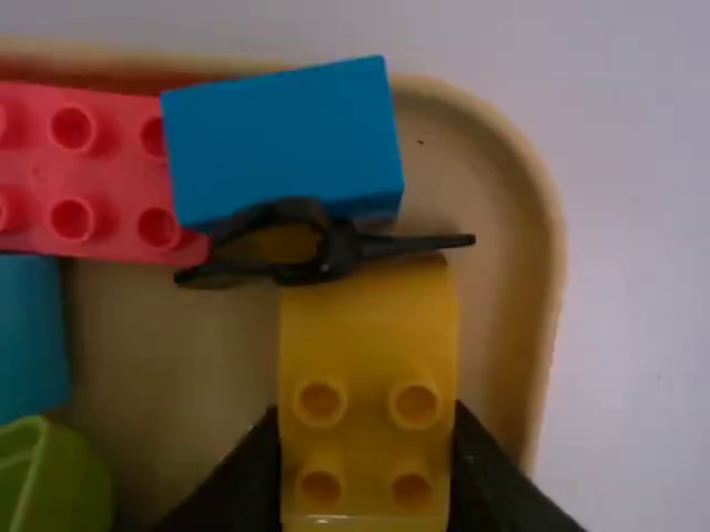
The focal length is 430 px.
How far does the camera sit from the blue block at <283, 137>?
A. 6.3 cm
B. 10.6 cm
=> A
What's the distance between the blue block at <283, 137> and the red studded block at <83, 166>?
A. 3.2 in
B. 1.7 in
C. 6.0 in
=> B
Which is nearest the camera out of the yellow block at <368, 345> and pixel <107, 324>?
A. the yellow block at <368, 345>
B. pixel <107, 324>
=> A
